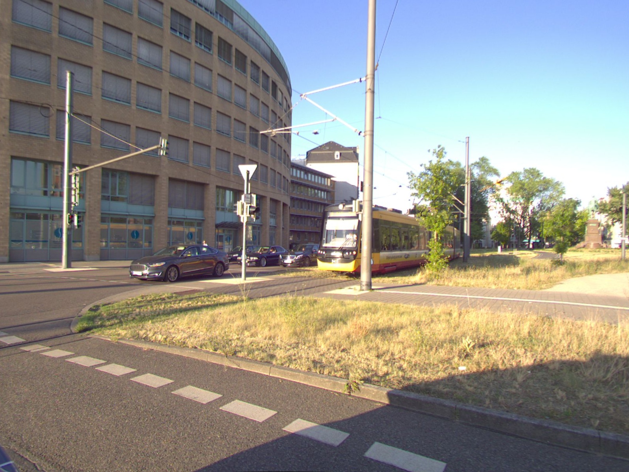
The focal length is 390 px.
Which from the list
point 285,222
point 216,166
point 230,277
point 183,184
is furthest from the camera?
point 285,222

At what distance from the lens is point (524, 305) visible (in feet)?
30.0

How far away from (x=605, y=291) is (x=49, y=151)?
3049 centimetres

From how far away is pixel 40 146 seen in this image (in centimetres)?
2498

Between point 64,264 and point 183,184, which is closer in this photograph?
point 64,264

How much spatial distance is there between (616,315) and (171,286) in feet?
36.9

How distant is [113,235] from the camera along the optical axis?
29279mm

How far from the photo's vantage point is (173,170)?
32.6 metres

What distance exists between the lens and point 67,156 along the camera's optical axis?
886 inches

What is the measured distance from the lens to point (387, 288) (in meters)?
12.9

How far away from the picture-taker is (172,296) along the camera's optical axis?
10.5 meters

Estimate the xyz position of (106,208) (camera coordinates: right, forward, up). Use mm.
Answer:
(-15894, 28802, 2046)

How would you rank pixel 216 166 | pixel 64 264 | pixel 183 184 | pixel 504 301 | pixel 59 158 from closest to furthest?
pixel 504 301 → pixel 64 264 → pixel 59 158 → pixel 183 184 → pixel 216 166

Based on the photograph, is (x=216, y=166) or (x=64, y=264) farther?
(x=216, y=166)

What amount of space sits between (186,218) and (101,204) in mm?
8007

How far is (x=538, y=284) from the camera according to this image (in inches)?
583

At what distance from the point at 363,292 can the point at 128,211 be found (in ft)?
81.8

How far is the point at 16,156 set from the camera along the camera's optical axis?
24087mm

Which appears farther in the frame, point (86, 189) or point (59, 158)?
point (86, 189)

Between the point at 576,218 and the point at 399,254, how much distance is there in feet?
47.4

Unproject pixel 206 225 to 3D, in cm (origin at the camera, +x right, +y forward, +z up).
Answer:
(-1026, 3633, 95)

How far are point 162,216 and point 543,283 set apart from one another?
26968mm

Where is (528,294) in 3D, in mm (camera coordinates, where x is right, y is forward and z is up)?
(5743, 11090, -1547)
